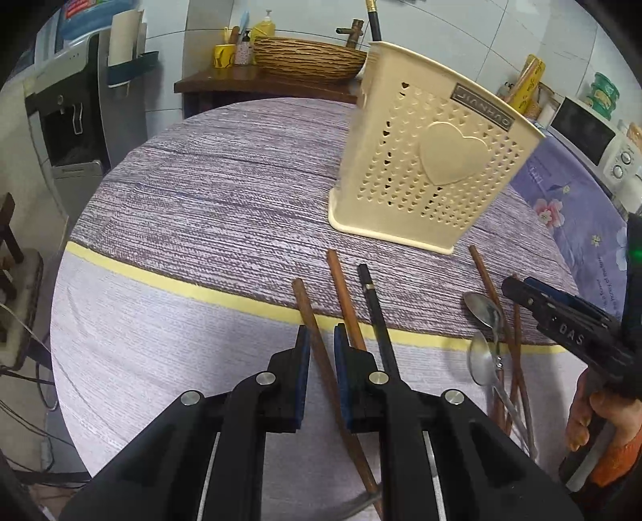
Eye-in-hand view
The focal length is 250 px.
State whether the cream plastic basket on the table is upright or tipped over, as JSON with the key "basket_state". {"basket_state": "upright"}
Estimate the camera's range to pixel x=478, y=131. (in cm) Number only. 12.0
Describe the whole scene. A round table with a wood-grain and yellow-striped covering holds several chopsticks, metal spoons and a cream basket with a heart on its side. Black gripper jaws reach in from the bottom, and a hand holds another black device at the right. Behind the table are a white tiled wall, a wicker basket on a wooden surface, a water dispenser and a microwave.
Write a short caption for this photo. Robot grippers reach over a round table scattered with chopsticks and spoons beside a cream plastic basket.
